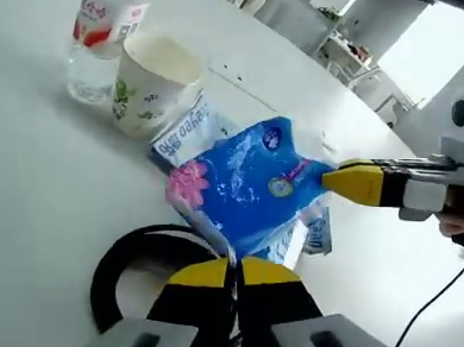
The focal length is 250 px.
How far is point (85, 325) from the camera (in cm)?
10.8
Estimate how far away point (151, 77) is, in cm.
17.7
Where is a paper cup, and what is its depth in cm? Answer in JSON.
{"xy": [157, 79], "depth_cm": 17.8}
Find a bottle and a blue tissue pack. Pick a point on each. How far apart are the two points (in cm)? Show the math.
Bottle: at (114, 6), depth ~ 15.5 cm
Blue tissue pack: at (249, 185), depth ~ 15.2 cm
Difference across the image ~ 16.6 cm
Depth difference = 15.5 - 15.2 = 0.3 cm
Distance = sqrt(difference across the image**2 + depth difference**2) = sqrt(16.6**2 + 0.3**2) = 16.6 cm
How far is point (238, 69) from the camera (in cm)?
45.9
